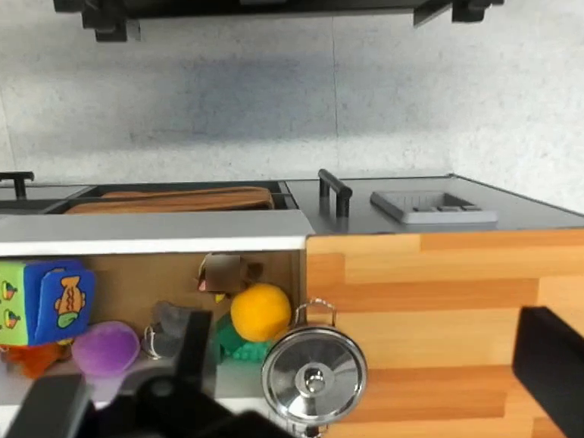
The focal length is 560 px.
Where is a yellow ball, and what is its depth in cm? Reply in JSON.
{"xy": [261, 305], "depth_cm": 58.6}
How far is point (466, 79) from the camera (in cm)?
101.6
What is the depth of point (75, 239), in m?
0.530
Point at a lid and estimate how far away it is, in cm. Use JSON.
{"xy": [315, 367], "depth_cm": 51.5}
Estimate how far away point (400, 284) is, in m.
0.536
